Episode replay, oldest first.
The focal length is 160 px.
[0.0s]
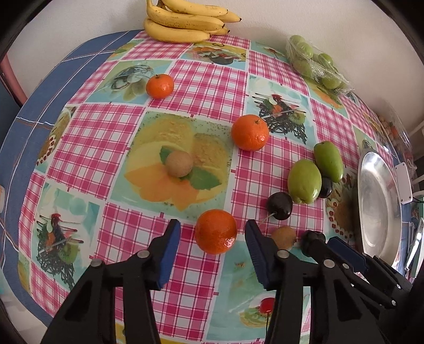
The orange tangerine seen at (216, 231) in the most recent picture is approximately 0.033 meters in width.
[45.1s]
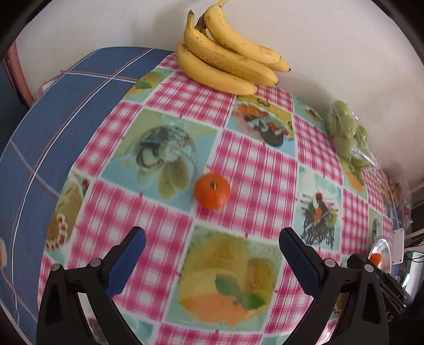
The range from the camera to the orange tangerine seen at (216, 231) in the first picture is 0.115 meters.
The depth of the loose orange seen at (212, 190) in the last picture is 0.153 meters.
